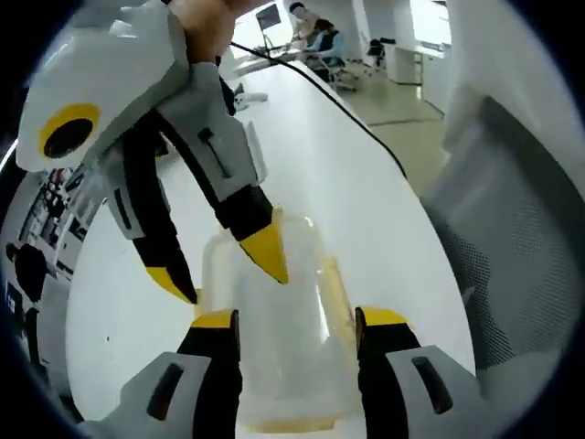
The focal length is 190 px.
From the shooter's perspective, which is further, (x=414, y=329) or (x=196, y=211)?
(x=196, y=211)

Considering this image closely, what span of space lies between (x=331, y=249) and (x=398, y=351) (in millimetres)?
166

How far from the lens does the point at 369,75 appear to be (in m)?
2.997

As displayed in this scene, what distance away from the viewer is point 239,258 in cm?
23.8

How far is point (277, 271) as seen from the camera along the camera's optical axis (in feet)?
0.380

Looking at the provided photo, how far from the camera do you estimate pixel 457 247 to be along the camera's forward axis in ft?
0.611

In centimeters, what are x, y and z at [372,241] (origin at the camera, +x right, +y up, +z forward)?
(8.6, -2.5, 21.0)

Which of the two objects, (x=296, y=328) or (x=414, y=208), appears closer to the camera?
(x=296, y=328)

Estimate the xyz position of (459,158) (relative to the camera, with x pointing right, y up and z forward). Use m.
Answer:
(0.192, 0.073, 0.161)

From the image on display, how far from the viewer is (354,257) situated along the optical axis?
0.672 feet

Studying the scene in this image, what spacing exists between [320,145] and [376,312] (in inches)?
12.34

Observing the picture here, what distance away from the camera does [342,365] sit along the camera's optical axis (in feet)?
0.463

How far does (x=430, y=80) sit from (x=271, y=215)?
308.2 cm

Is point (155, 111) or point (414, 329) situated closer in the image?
point (155, 111)

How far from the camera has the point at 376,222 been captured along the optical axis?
8.78 inches

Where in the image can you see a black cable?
(335, 101)

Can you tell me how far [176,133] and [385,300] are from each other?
212 mm

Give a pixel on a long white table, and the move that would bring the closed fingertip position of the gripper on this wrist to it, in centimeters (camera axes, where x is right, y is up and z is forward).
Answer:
[366,174], offset (10.6, 11.9, 14.9)

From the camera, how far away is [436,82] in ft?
5.157
